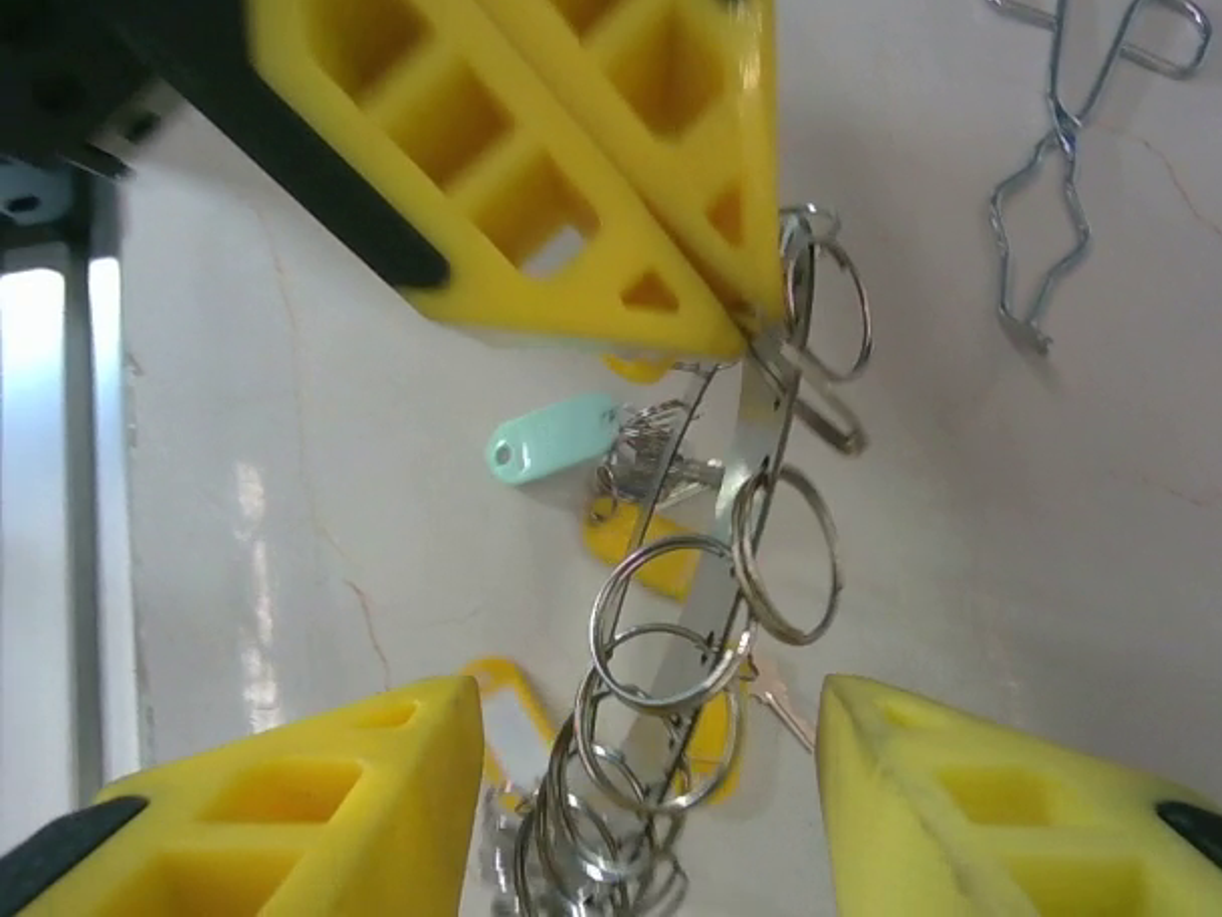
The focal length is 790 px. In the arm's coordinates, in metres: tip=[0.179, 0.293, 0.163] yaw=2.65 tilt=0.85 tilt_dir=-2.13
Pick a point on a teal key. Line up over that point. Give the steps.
Teal key: pixel (565, 435)
Going straight down, the gripper lands at: (603, 735)
Gap right in the picture ≈ -0.015 m
Gap up in the picture ≈ 0.091 m
Picture right, in the arm's axes = (cos(yaw), sin(yaw)) = (cos(2.65), sin(2.65)) = (-0.882, 0.472)
Picture up, in the arm's axes = (-sin(yaw), cos(yaw)) = (-0.472, -0.882)
Move = gap right × picture right + gap up × picture up = -0.015 × (-0.882, 0.472) + 0.091 × (-0.472, -0.882) = (-0.030, -0.087) m
New position = tip + move = (0.179, 0.293) + (-0.030, -0.087) = (0.149, 0.206) m
Length of the move = √((-0.030)² + (-0.087)²) = 0.092 m
Lined up before moving (within 0.02 m)? 0.092 ≥ 0.02, so no
